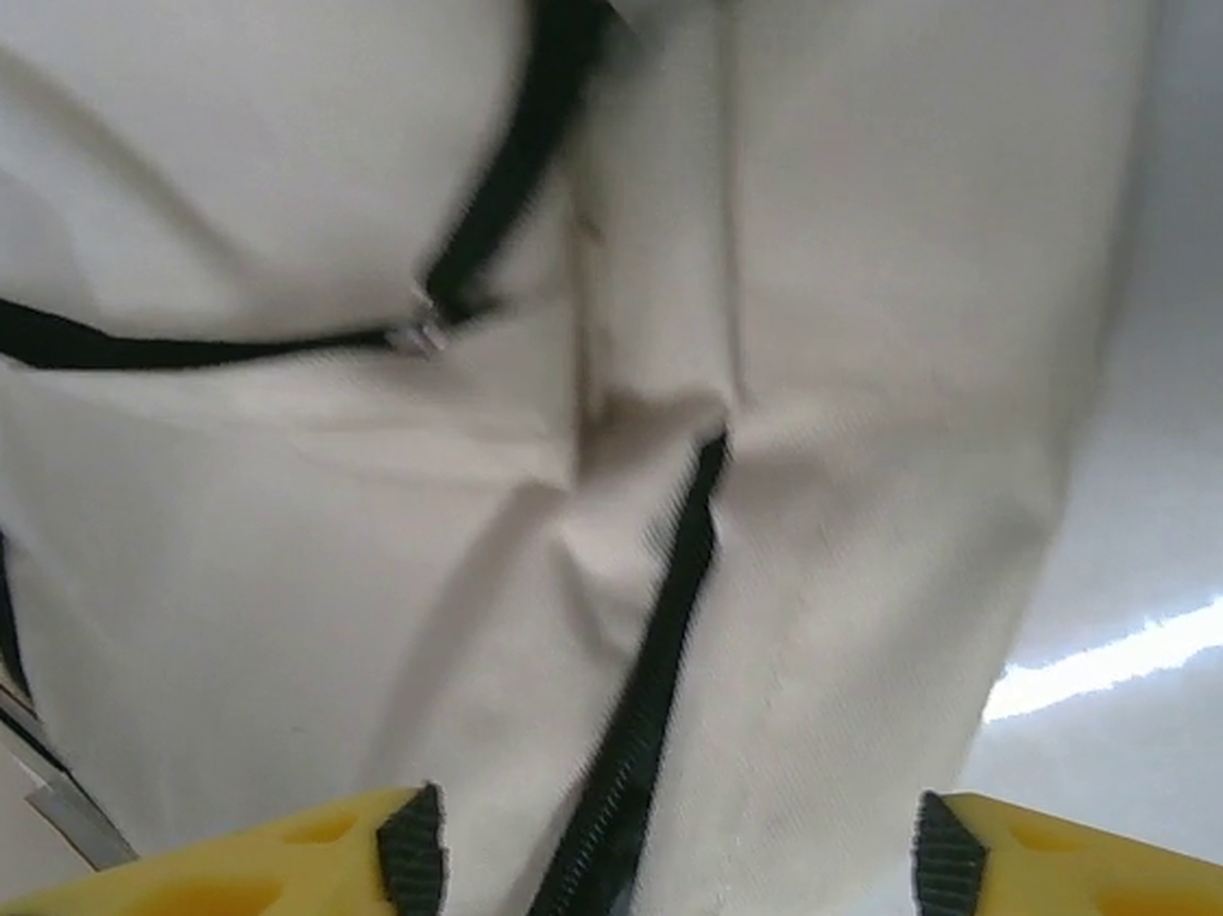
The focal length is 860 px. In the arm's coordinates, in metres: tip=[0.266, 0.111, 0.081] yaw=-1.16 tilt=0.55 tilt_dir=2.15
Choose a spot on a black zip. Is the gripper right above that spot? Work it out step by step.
Black zip: at (655, 657)
Going straight down, the gripper lands at: (864, 581)
Offset right in the picture ≈ -0.033 m
Offset up in the picture ≈ -0.023 m
Picture right, in the arm's axes = (cos(yaw), sin(yaw)) = (cos(-1.16), sin(-1.16)) = (0.399, -0.917)
Picture up, in the arm's axes = (-sin(yaw), cos(yaw)) = (0.917, 0.399)
Move = offset right * picture right + offset up * picture up = -0.033 * (0.399, -0.917) + (-0.023) * (0.917, 0.399) = (-0.034, 0.021) m
Goal = tip + move = (0.266, 0.111) + (-0.034, 0.021) = (0.232, 0.132) m
Distance to move = sqrt((-0.034)^2 + 0.021^2) = 0.040 m
Lined up (within 0.02 m)? 0.040 >= 0.02, so no
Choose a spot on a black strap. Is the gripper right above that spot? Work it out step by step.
Black strap: at (524, 153)
Going straight down, the gripper lands at: (864, 581)
Offset right in the picture ≈ -0.052 m
Offset up in the picture ≈ 0.060 m
Picture right, in the arm's axes = (cos(yaw), sin(yaw)) = (cos(-1.16), sin(-1.16)) = (0.399, -0.917)
Picture up, in the arm's axes = (-sin(yaw), cos(yaw)) = (0.917, 0.399)
Move = offset right * picture right + offset up * picture up = -0.052 * (0.399, -0.917) + 0.060 * (0.917, 0.399) = (0.034, 0.072) m
Goal = tip + move = (0.266, 0.111) + (0.034, 0.072) = (0.300, 0.183) m
Distance to move = sqrt(0.034^2 + 0.072^2) = 0.080 m
Lined up (within 0.02 m)? 0.080 >= 0.02, so no
